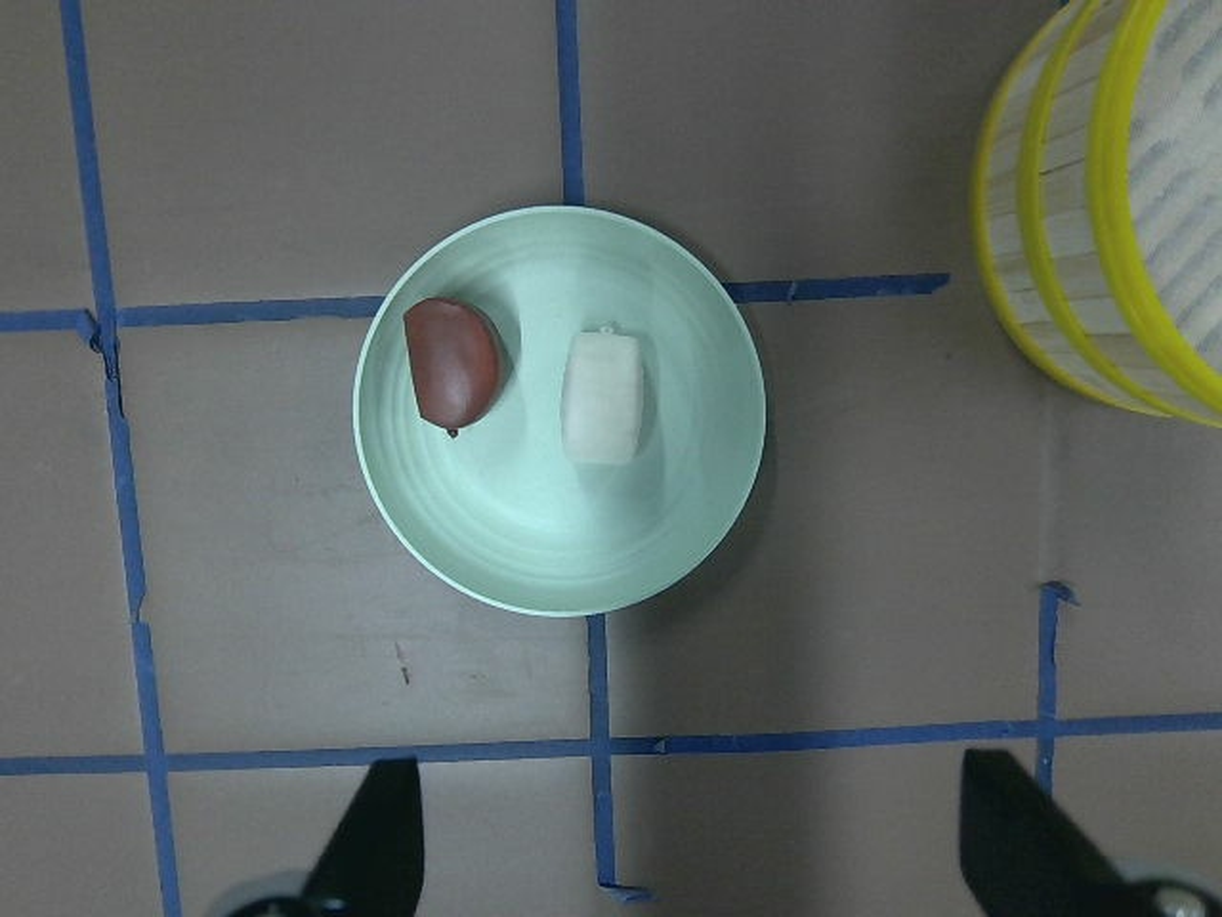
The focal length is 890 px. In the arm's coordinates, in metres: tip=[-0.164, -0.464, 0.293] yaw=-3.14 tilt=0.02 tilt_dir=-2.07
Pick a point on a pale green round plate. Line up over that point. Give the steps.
Pale green round plate: at (537, 533)
Where the gripper would land: (638, 520)
Gap right in the image: about -0.052 m
Gap up in the image: about -0.006 m
Image right, in the arm's axes = (cos(yaw), sin(yaw)) = (cos(-3.14), sin(-3.14)) = (-1.000, -0.002)
Image up, in the arm's axes = (-sin(yaw), cos(yaw)) = (0.002, -1.000)
Move = gap right * image right + gap up * image up = -0.052 * (-1.000, -0.002) + (-0.006) * (0.002, -1.000) = (0.052, 0.006) m
Target = tip + move = (-0.164, -0.464) + (0.052, 0.006) = (-0.112, -0.458) m
Length of the move = sqrt(0.052^2 + 0.006^2) = 0.052 m
Lined up before the move (within 0.02 m)? 0.052 >= 0.02, so no
